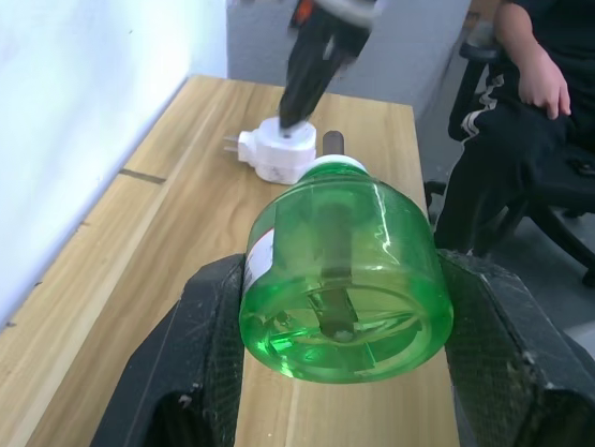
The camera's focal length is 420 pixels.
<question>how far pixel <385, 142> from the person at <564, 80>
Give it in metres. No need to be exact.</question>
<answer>roughly 0.66m</answer>
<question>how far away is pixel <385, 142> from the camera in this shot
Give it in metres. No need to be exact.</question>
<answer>roughly 0.45m</answer>
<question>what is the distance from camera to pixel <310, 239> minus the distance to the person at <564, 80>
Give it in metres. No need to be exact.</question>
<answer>roughly -0.79m</answer>
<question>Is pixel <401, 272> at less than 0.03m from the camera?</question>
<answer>no</answer>
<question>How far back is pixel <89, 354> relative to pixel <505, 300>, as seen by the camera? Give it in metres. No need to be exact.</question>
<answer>roughly 0.19m</answer>
